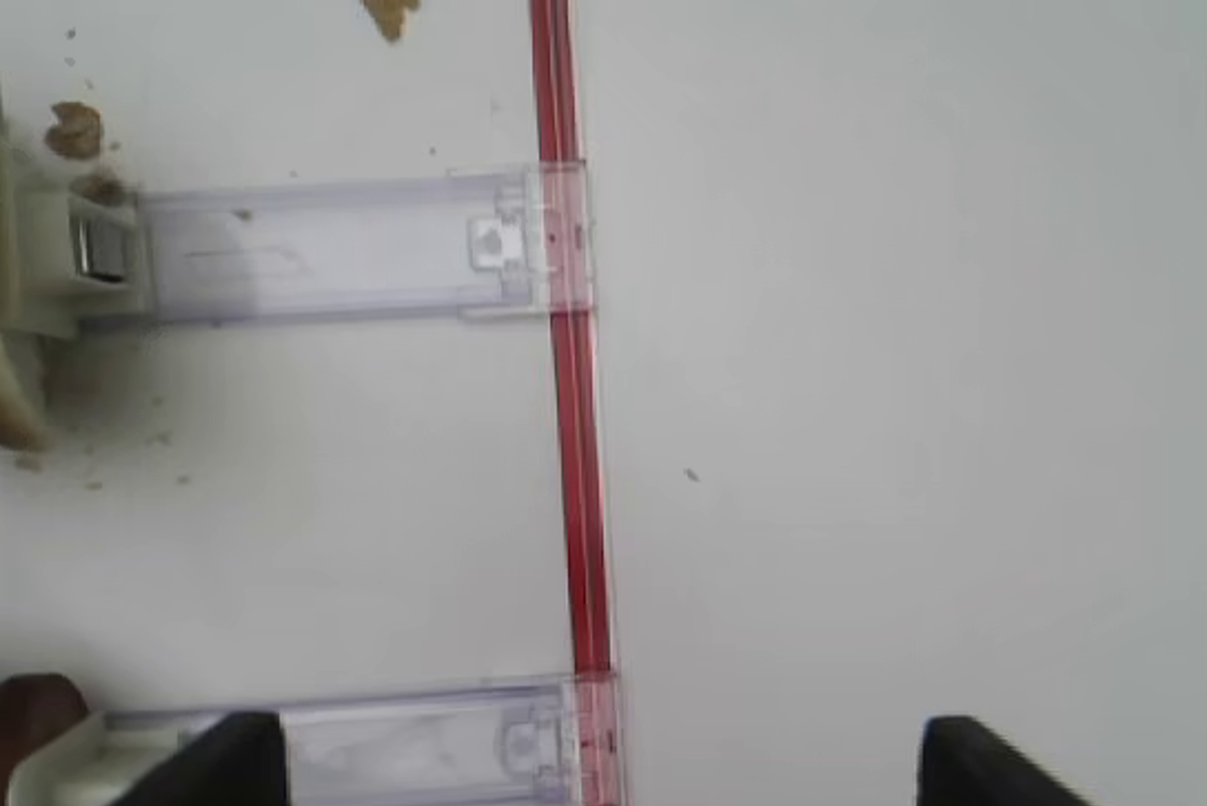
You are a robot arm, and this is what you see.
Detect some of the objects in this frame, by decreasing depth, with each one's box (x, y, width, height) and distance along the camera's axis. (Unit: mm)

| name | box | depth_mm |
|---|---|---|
| brown crumb | [69, 167, 60, 42] | 280 |
| brown crumb | [44, 102, 60, 58] | 280 |

